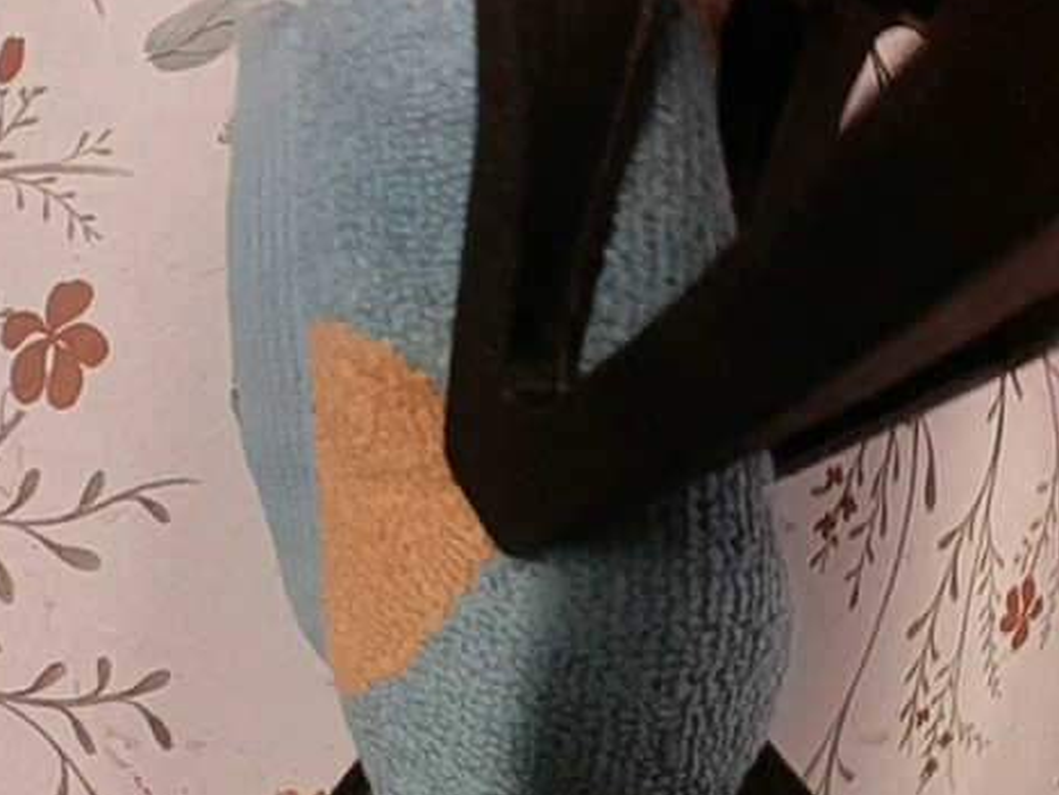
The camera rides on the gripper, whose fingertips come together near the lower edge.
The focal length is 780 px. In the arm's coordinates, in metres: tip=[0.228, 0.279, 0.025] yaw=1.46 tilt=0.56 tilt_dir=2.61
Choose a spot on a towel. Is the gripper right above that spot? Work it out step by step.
Towel: pixel (560, 716)
Going straight down, the gripper lands at: (566, 767)
Error right in the picture ≈ -0.008 m
Error up in the picture ≈ 0.020 m
Picture right, in the arm's axes = (cos(yaw), sin(yaw)) = (cos(1.46), sin(1.46)) = (0.111, 0.994)
Picture up, in the arm's axes = (-sin(yaw), cos(yaw)) = (-0.994, 0.111)
Move = error right * picture right + error up * picture up = -0.008 * (0.111, 0.994) + 0.020 * (-0.994, 0.111) = (-0.021, -0.006) m
Target = tip + move = (0.228, 0.279) + (-0.021, -0.006) = (0.207, 0.273) m
Distance to move = sqrt((-0.021)^2 + (-0.006)^2) = 0.022 m
Lined up (within 0.02 m)? 0.022 >= 0.02, so no
